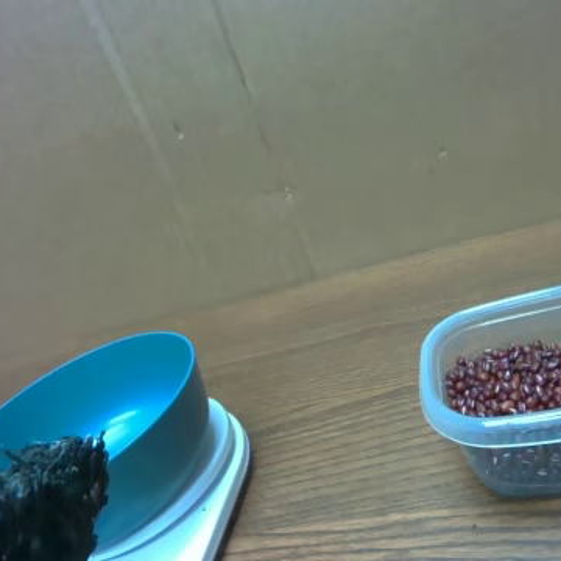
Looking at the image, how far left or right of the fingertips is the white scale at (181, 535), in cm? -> The arm's lateral step to align the jaws with the white scale at (181, 535) is 10.9 cm left.
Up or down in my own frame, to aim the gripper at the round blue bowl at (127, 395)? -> In the gripper's frame, pointing straight at the round blue bowl at (127, 395) requires the gripper to move down.
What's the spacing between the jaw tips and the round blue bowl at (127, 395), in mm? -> The Euclidean distance from the gripper fingertips to the round blue bowl at (127, 395) is 366 mm.
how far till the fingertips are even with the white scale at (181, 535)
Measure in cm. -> The forward distance from the fingertips along the tool axis to the white scale at (181, 535) is 14.5 cm.
